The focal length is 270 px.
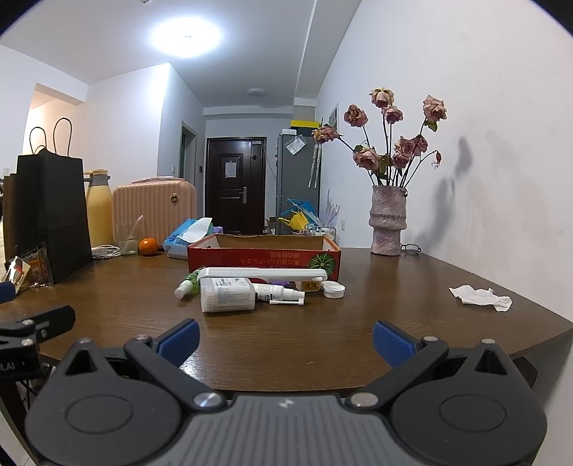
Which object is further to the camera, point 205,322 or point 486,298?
point 486,298

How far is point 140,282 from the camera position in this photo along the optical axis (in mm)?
524

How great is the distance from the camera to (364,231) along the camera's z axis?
5.720 feet

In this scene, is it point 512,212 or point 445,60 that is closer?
point 512,212

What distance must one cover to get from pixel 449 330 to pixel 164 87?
3.554 metres

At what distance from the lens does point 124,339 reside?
29.4cm

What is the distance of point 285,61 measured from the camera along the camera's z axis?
2687 mm

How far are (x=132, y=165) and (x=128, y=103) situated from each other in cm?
87.6

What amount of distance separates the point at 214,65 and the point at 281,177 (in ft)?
6.021

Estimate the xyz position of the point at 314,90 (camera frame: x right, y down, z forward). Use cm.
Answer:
(38.3, -243.5, 328.9)

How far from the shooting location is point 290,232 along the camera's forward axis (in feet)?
11.298

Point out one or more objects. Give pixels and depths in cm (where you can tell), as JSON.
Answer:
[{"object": "small white spray bottle", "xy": [278, 294], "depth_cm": 44.3}, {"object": "brown table", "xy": [322, 333], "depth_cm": 35.1}, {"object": "white cap", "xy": [333, 289], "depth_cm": 48.0}, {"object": "black paper bag", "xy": [47, 212]}, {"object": "green bottle", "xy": [188, 283], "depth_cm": 46.1}, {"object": "crumpled tissue", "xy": [480, 298], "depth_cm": 44.1}]

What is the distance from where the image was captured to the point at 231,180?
4968 mm

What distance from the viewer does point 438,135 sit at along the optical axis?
80.6 centimetres

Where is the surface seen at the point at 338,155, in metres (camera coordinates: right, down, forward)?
(0.491, -1.005, 2.408)

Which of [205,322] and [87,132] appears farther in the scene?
[87,132]

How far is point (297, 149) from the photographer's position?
3.253 metres

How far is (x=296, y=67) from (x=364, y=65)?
1834 millimetres
